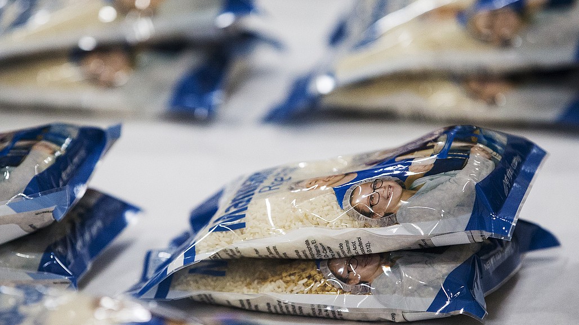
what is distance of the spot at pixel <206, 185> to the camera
approximately 0.671 meters

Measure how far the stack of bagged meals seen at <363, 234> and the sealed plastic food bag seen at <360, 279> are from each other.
approximately 0.025 meters

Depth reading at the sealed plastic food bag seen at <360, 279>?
approximately 0.506 meters

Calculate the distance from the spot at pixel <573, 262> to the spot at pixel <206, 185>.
approximately 0.238 meters

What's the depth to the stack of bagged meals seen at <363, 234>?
approximately 0.494 meters

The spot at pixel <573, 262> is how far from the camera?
approximately 0.559 meters

